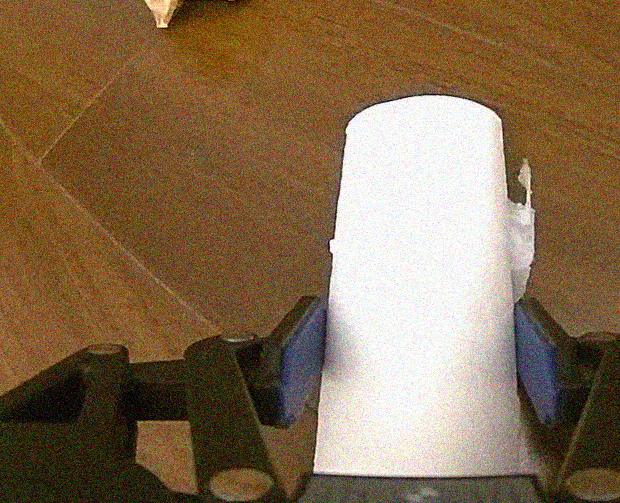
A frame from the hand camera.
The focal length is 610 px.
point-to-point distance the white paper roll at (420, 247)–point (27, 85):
252 millimeters.
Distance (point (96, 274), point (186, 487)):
90 millimeters.
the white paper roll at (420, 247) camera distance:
137 millimeters.
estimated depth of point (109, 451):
73 millimeters.
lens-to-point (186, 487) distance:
174 millimeters.
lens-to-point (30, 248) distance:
242 millimeters.
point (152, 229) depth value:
225 millimeters.
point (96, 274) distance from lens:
225 millimeters.
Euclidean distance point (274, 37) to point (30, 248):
138 millimeters.
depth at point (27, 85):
294 millimeters.
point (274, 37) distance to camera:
249 millimeters.
